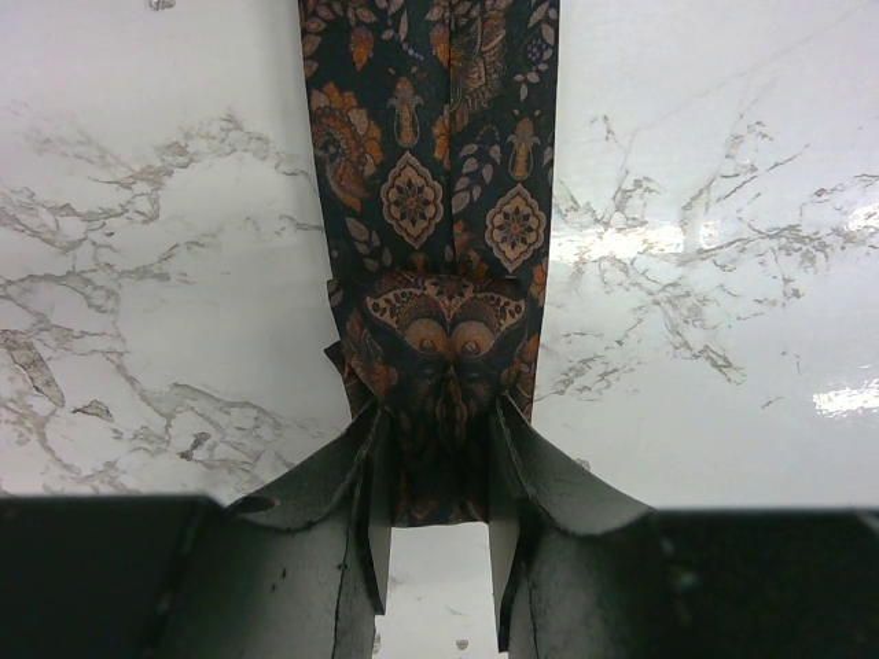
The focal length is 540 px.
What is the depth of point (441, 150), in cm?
12.9
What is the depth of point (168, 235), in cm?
14.1
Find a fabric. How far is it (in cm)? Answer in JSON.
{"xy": [431, 92], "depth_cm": 12.4}
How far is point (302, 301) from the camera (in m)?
0.149
